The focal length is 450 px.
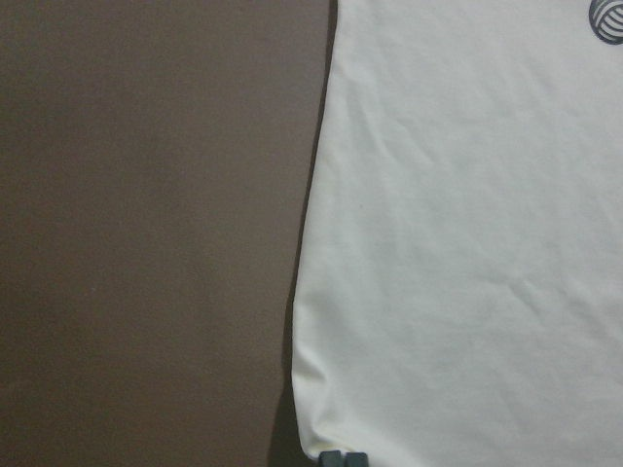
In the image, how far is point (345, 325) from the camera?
180mm

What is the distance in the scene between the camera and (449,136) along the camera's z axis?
21.1 cm

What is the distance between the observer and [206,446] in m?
0.16

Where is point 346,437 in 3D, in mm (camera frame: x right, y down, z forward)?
(12, 73, 165)

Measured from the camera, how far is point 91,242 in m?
0.17

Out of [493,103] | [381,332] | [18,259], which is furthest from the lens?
[493,103]

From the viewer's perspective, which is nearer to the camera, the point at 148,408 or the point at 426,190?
the point at 148,408

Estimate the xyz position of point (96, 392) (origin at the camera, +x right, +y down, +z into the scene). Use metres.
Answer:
(-0.074, 0.054, 0.156)

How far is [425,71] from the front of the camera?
0.705 feet

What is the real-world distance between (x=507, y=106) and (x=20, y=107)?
0.21 m

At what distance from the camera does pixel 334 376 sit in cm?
17.5

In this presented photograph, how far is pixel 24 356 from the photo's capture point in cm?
15.3

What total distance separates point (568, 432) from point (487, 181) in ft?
0.38

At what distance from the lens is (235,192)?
182 millimetres

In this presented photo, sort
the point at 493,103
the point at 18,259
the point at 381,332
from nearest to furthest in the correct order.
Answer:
the point at 18,259
the point at 381,332
the point at 493,103

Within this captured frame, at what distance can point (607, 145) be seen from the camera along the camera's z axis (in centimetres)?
23.0

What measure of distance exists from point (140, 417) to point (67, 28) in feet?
0.50

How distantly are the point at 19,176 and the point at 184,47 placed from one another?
8.2 cm

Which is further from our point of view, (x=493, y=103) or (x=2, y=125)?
(x=493, y=103)

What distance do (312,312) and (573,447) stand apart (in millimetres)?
130

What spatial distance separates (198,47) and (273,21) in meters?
0.04

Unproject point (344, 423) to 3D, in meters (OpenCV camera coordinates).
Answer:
(0.012, 0.070, 0.168)

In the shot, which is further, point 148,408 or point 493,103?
point 493,103
